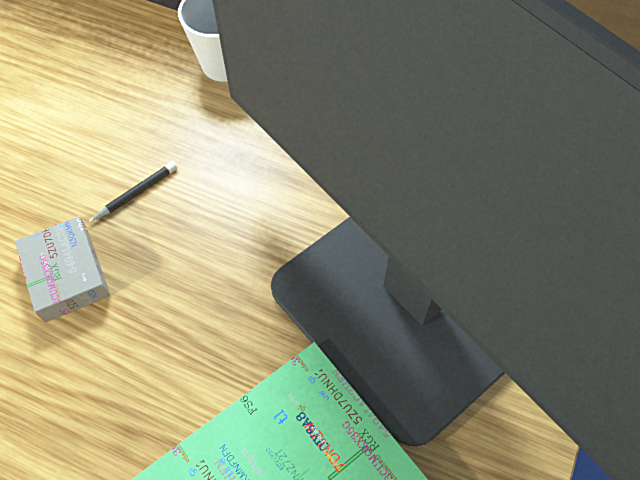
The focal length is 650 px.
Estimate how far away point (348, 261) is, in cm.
66.0
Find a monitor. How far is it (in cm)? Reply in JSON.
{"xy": [461, 202], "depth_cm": 41.5}
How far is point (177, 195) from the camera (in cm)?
71.1
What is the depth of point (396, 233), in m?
0.522
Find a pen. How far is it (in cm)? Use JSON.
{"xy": [136, 190], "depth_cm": 70.3}
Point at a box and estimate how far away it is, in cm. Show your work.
Pixel: (61, 269)
Endpoints: (46, 229), (74, 309)
Size in pixels = sqrt((74 - 46)^2 + (309 - 229)^2) = 85 px
Real size ≈ 8.8 cm
Distance from the camera = focal length * real size / size in pixels = 650 * 8.8 / 85 = 67.3 cm
